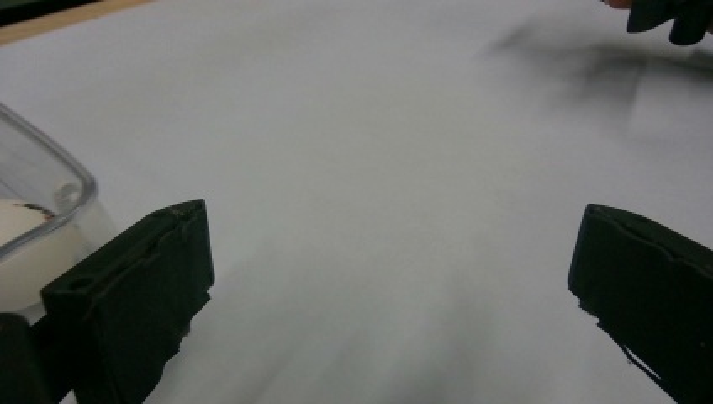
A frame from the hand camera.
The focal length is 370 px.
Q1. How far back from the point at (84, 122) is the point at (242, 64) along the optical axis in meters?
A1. 0.061

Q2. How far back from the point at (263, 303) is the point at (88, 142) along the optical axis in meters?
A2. 0.062

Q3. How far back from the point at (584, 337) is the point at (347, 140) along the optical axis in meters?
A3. 0.080

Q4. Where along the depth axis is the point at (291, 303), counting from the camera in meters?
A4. 0.151

